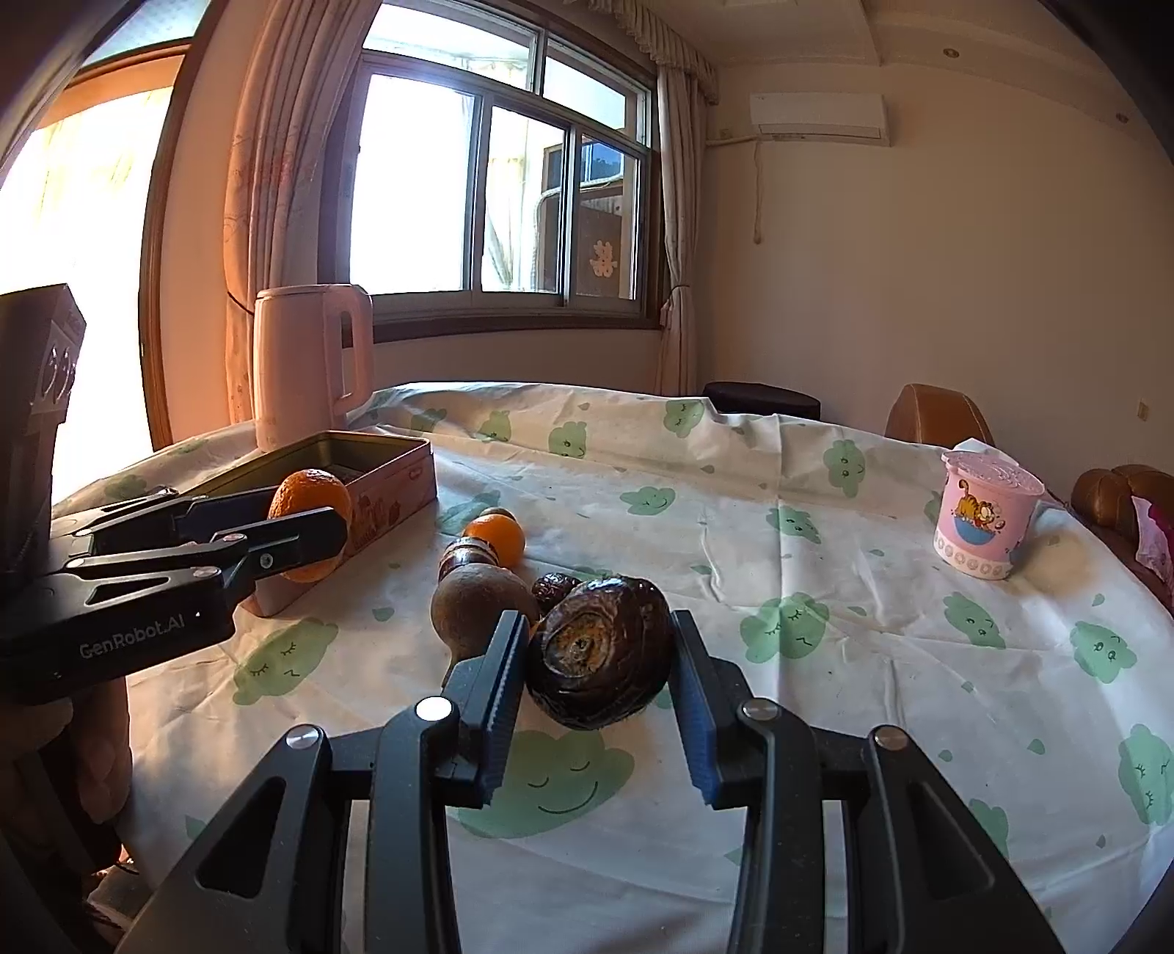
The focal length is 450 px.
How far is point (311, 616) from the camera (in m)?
0.21
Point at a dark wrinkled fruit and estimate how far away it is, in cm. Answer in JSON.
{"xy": [601, 650], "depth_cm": 10.1}
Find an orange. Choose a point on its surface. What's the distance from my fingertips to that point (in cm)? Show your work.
Where the fingertips would meet: pixel (595, 629), depth ≈ 12.9 cm
Orange: pixel (499, 531), depth ≈ 26.5 cm
Forward = object depth − fingertip depth = 26.5 − 12.9 = 13.6 cm
Right of the fingertips ≈ -5.6 cm
Down from the fingertips ≈ -2.1 cm
Straight-line distance = √(forward² + right² + down²) = √(13.6² + (-5.6)² + (-2.1)²) = 14.9 cm
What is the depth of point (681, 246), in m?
2.07
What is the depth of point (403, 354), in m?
1.29
